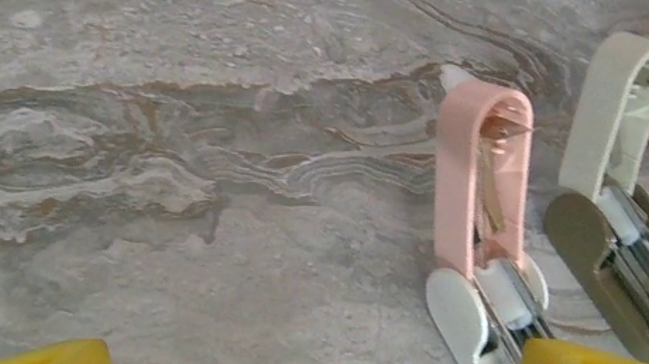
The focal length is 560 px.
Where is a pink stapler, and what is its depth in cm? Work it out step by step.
Position in the image: (487, 292)
Edges: (430, 274), (536, 267)
Apparent size = sqrt((536 - 430)^2 + (274 - 267)^2) = 106 px
Physical size: about 3.2 cm
Depth = focal length * physical size / apparent size = 560 * 3.2 / 106 = 16.9 cm
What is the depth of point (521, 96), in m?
0.15
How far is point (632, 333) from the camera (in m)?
0.18
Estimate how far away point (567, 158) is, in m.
0.19
